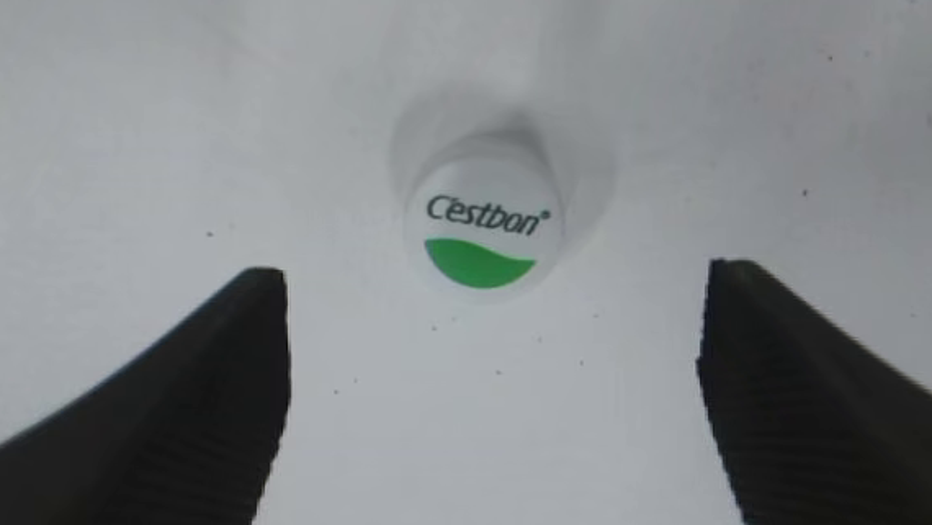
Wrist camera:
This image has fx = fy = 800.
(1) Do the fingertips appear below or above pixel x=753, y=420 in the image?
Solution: above
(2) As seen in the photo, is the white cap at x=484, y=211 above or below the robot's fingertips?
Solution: above
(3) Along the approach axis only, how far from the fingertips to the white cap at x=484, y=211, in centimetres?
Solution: 3.1cm
